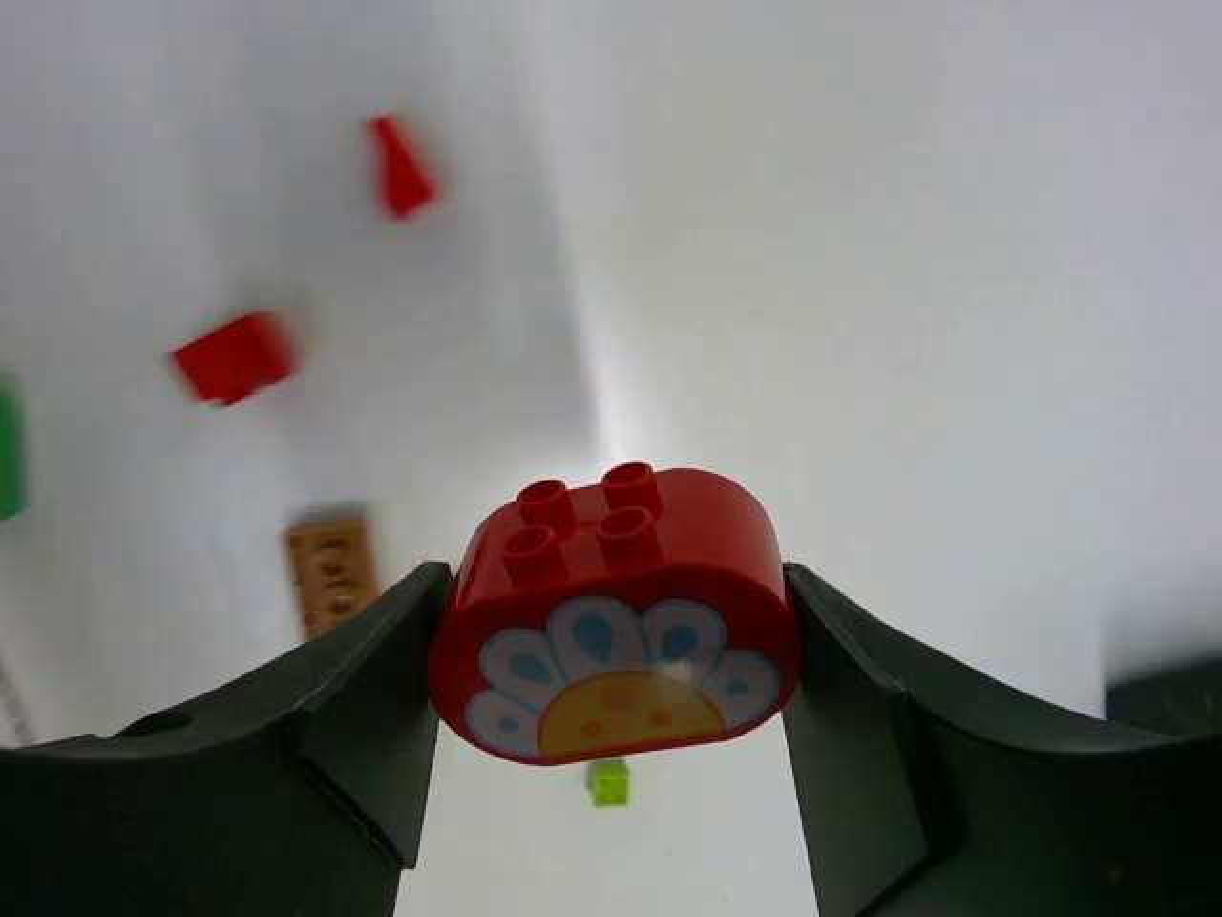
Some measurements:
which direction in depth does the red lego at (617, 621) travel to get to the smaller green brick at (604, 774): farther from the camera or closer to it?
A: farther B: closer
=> A
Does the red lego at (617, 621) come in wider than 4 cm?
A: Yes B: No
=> A
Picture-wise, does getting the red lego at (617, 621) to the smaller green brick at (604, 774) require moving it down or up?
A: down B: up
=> A
